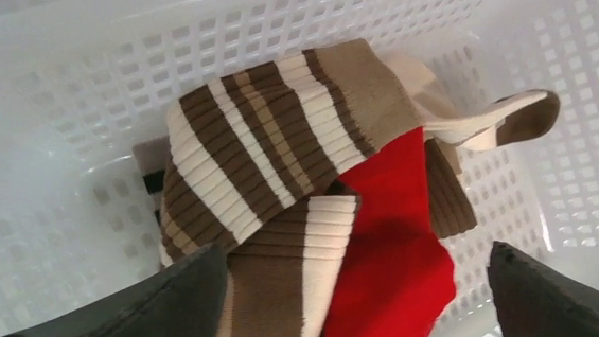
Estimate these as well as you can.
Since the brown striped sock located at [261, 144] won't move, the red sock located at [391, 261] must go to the left in the image to meet it.
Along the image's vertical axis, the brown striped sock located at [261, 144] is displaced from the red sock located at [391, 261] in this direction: up.
